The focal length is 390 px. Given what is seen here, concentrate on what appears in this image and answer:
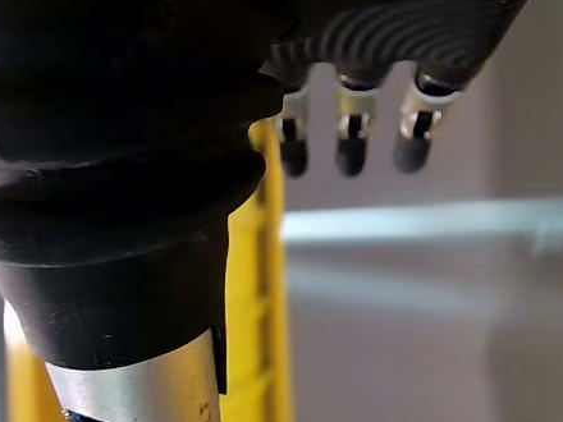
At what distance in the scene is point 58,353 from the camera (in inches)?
2.86

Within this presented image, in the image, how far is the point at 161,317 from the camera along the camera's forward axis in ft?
0.239

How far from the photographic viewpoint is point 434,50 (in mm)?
107

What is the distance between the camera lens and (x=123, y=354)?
7.3 cm

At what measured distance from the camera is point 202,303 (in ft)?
0.259

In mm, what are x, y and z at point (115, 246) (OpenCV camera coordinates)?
(-25, 5, 59)

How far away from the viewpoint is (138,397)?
7.7cm

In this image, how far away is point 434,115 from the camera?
16.6 cm

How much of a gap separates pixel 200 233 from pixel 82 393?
0.129 feet

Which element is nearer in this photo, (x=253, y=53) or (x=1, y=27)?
(x=1, y=27)

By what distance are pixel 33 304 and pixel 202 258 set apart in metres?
0.029

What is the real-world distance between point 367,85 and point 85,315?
12.7 cm

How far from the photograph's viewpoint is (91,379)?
74 mm

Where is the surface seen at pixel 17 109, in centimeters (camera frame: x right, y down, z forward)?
(-3.2, -1.2, 4.8)

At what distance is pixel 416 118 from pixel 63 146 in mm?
148

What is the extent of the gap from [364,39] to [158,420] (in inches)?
4.01

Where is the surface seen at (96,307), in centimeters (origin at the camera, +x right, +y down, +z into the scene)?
(-3.2, 1.7, 6.8)

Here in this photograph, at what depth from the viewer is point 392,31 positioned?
9.8cm

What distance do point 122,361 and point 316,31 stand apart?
7.8 cm

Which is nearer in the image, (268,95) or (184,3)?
(184,3)
